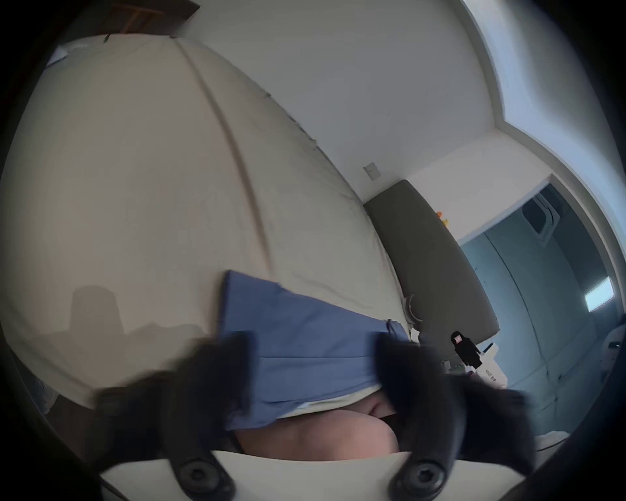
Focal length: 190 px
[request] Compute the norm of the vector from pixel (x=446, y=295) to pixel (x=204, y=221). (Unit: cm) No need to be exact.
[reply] 123 cm
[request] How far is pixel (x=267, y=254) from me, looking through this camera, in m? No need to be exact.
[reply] 0.25 m
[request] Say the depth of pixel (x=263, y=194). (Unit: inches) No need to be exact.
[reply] 13 in
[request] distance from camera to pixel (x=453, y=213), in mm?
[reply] 1160 mm
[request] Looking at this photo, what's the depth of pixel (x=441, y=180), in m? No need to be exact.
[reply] 1.34 m
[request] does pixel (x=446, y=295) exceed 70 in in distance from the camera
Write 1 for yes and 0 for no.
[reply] 0
